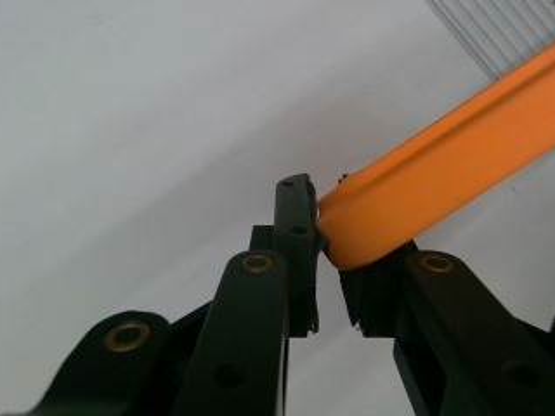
What's the straight distance from the spot at (444, 184) over to the case at (470, 148)? around 10 millimetres
which of the spot at (240, 205) and the case at (470, 148) does the camera see from farther away the spot at (240, 205)
At what distance from the camera does the spot at (85, 273) appear? around 209 millimetres
Could you tell me how far apart the spot at (413, 188) and the spot at (240, 205) really are? around 144 millimetres
Kindly provide the distance between the spot at (311, 363) and the spot at (85, 273). around 133 millimetres
What's the depth to the spot at (444, 184)? around 84 millimetres
What distance is the spot at (531, 123) from the camera at? around 78 millimetres
What depth would a depth sensor at the camera report for the spot at (18, 309)? around 205 millimetres
